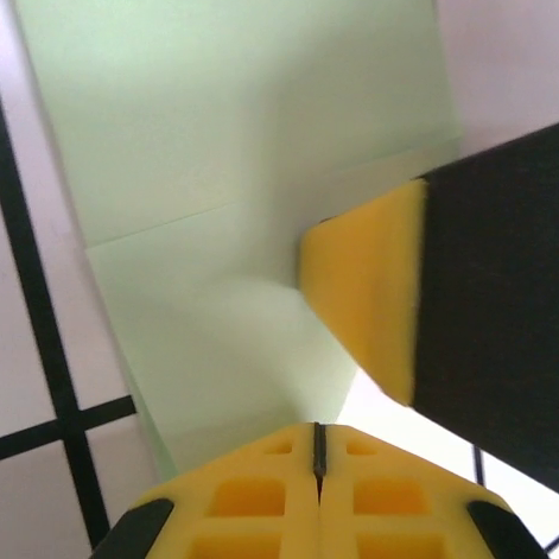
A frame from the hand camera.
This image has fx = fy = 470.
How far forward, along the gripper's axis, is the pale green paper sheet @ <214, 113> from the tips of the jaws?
1.1 in
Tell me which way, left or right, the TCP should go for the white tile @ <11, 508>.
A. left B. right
A. left
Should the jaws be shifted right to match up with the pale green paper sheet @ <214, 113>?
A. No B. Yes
A. No
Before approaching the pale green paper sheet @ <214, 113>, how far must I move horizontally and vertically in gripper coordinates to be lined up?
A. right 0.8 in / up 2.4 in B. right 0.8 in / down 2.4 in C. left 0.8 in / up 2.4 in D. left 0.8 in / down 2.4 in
C. left 0.8 in / up 2.4 in
